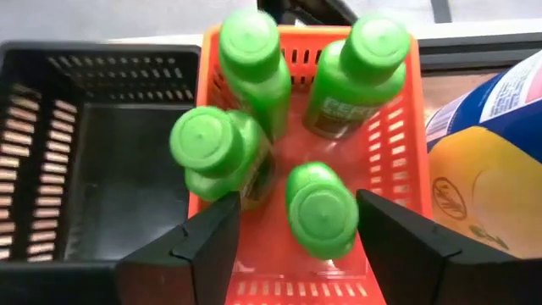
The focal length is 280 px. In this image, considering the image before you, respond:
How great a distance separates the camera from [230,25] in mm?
95

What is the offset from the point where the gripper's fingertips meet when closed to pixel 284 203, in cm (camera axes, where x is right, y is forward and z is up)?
(-0.5, 7.1, -1.5)

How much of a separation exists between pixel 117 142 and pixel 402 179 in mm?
182

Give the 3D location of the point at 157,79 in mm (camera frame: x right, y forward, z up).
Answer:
(-72, 167, 45)

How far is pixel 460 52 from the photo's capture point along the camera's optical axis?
0.187 m

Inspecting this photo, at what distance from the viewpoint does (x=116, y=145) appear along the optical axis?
186 mm

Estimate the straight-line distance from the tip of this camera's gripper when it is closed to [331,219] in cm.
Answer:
2.8

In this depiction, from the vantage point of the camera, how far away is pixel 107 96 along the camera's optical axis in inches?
7.22

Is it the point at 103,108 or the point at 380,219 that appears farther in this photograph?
the point at 103,108

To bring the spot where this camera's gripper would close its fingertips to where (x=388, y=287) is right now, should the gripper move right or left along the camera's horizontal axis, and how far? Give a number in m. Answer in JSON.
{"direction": "right", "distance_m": 0.024}

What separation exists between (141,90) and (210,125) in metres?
0.117

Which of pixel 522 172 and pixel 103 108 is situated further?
pixel 103 108

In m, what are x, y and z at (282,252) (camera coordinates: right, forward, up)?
(0.004, 0.174, -0.064)

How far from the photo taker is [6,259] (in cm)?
14.4

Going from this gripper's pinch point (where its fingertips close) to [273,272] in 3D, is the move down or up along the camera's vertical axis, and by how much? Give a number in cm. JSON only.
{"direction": "down", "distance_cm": 5.7}

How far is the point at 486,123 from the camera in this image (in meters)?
0.117

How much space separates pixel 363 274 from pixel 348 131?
9.1 cm

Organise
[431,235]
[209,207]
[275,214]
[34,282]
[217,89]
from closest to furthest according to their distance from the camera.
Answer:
1. [34,282]
2. [431,235]
3. [209,207]
4. [217,89]
5. [275,214]

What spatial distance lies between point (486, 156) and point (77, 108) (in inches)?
9.36

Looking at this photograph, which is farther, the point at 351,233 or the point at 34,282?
the point at 351,233

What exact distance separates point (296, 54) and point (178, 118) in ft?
0.305

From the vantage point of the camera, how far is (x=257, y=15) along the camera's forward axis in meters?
0.096

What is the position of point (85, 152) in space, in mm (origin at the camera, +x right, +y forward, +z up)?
(-130, 184, 0)

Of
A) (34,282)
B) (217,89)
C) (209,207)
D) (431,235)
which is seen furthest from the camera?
(217,89)

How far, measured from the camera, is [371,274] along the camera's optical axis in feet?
0.560

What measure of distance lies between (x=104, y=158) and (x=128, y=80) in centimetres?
5.7

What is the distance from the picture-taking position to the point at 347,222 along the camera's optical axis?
81 mm
